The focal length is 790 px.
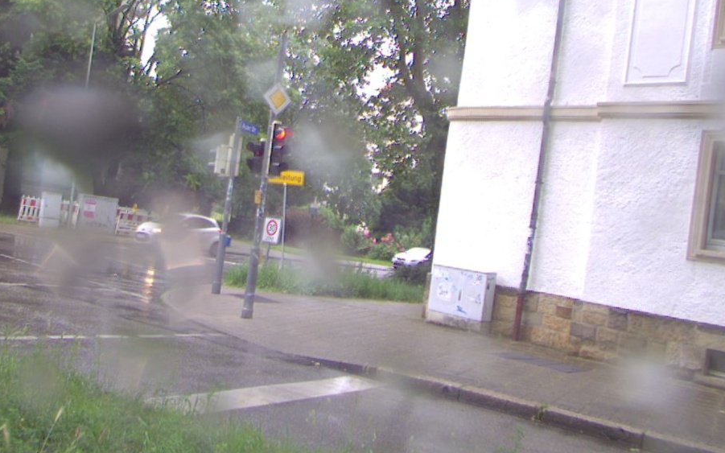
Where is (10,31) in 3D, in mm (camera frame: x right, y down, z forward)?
(-14926, -7962, 31947)

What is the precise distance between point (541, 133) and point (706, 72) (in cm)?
277

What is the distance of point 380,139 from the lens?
2143 centimetres

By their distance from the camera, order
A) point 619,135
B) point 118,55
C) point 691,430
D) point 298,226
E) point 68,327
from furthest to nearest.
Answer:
point 298,226, point 118,55, point 619,135, point 68,327, point 691,430

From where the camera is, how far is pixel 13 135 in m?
30.8

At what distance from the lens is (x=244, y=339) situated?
11183 mm

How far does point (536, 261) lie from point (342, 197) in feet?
181

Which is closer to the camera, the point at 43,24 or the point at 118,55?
the point at 43,24

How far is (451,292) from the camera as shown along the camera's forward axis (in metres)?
14.5

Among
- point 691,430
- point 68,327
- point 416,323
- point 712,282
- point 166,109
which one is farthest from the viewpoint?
point 166,109

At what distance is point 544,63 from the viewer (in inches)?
560

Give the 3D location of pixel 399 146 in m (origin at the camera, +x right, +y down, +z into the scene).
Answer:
(0.94, -2.07, 21.79)

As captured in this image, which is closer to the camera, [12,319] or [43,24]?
[12,319]

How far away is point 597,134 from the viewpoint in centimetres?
1350

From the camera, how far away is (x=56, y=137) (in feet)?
129

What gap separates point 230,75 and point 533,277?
76.9 feet

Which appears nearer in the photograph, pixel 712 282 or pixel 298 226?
pixel 712 282

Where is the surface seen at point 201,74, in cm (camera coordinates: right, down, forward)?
(-810, -734, 3904)

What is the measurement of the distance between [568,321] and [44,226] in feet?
76.7

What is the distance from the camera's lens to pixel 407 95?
24.6 m

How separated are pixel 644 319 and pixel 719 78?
11.5ft

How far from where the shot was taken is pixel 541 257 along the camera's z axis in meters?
13.9

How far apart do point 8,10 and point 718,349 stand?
31359 mm
